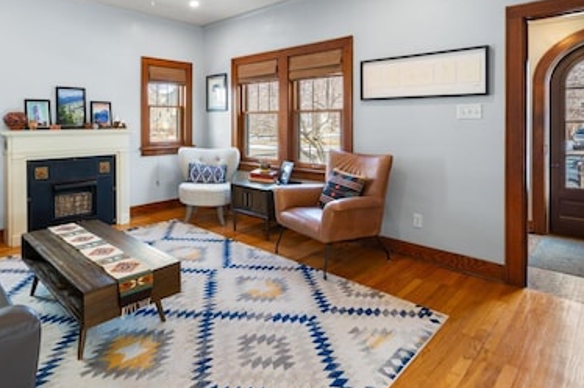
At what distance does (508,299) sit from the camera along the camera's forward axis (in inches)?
127

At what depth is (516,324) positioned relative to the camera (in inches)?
113

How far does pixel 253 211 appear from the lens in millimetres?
4491

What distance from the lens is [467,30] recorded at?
11.4ft

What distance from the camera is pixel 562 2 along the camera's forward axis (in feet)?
10.2

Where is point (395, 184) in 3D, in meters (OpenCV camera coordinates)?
(0.90, -0.12, 4.01)

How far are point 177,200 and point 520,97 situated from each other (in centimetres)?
403

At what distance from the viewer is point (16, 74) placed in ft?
11.8

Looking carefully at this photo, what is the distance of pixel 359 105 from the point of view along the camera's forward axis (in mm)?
4145

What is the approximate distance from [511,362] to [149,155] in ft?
13.8

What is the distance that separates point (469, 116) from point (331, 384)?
245cm

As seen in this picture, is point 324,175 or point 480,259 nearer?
point 480,259

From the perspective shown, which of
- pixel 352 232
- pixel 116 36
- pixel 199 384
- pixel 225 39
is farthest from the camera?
pixel 225 39

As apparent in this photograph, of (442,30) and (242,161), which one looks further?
(242,161)

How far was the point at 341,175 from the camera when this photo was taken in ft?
12.7

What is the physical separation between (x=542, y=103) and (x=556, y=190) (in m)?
0.96

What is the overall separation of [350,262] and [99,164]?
9.51ft

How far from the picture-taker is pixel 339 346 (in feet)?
7.93

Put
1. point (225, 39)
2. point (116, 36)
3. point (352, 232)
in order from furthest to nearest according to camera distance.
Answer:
point (225, 39), point (116, 36), point (352, 232)

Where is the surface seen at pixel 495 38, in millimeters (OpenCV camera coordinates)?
(1518, -1231, 3380)

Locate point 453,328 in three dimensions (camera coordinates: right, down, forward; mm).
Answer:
(910, 776, 2754)

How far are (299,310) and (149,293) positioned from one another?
1031 millimetres

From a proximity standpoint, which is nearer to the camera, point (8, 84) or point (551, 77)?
point (8, 84)
